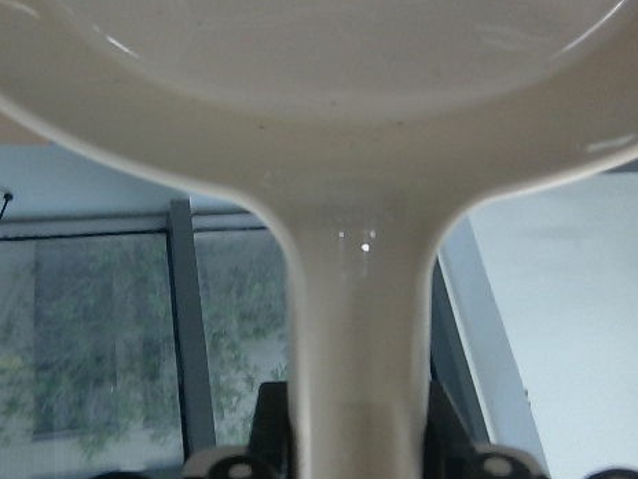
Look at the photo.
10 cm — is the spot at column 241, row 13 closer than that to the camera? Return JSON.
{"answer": false}

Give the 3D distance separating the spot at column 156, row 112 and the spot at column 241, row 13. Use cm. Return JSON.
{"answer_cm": 3.9}

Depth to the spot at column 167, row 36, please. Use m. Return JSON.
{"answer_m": 0.170}

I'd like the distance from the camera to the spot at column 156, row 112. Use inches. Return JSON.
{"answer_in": 6.2}

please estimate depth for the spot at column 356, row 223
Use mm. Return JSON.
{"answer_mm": 130}

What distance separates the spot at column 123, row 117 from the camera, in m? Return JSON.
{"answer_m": 0.147}

